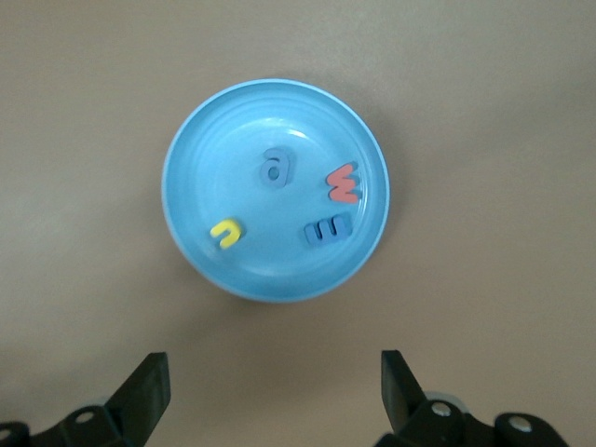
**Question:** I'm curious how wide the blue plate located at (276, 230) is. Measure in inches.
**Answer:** About 7.7 in

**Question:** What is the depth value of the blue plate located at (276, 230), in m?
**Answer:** About 0.341 m

